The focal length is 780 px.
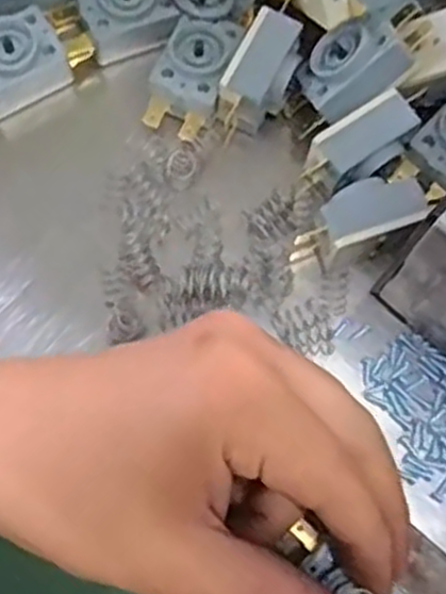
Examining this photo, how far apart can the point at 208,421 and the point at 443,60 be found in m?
0.173

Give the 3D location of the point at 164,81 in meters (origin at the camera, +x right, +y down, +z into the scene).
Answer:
(-0.022, -0.080, 0.301)

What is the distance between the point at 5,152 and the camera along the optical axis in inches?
12.39

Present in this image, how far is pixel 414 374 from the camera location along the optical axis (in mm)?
287

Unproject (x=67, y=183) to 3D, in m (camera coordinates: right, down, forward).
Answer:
(-0.060, -0.043, 0.305)

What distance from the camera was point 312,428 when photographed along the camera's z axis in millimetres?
200

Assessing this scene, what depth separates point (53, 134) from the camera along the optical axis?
31.8 cm

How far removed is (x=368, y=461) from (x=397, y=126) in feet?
0.428

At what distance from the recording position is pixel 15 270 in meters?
0.293

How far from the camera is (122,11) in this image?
0.308m

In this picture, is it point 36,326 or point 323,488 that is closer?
point 323,488

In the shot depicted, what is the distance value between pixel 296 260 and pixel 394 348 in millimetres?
49

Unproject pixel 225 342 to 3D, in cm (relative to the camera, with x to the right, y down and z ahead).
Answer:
(0.1, 1.2, 20.4)

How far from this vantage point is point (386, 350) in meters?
0.289

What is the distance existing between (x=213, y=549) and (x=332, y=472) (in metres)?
0.040

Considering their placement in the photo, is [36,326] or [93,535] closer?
[93,535]

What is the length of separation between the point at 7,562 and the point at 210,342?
143mm

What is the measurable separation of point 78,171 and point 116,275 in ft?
0.157

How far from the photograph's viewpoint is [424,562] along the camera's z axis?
245 mm

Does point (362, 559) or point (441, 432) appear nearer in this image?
point (362, 559)

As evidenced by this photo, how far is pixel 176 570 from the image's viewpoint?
0.209 meters
